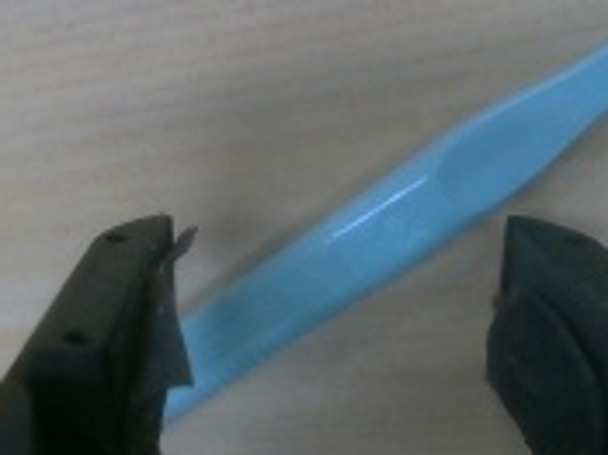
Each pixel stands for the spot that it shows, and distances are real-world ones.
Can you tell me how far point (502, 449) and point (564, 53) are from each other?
65 mm

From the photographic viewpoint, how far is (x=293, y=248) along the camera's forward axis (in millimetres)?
119

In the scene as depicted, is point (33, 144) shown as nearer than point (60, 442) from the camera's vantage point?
No

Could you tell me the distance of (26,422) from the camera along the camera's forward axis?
0.064 metres

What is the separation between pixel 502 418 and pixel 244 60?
71 mm

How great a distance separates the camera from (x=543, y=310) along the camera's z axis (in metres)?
0.083

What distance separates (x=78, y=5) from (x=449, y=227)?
0.066 m

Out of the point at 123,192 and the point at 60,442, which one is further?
the point at 123,192

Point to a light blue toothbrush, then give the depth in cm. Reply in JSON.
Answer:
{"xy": [505, 133], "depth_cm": 10.8}

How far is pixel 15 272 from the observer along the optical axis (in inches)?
5.15

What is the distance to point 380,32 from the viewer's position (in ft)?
0.359

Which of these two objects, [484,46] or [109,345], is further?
[484,46]

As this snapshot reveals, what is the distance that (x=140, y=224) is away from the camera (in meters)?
0.112

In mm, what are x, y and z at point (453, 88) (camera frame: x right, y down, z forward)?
(22, -20, 111)

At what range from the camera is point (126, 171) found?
0.399 ft

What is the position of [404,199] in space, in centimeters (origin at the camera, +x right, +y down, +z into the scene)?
(1.5, -0.4, 11.3)

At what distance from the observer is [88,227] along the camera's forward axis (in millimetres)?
126
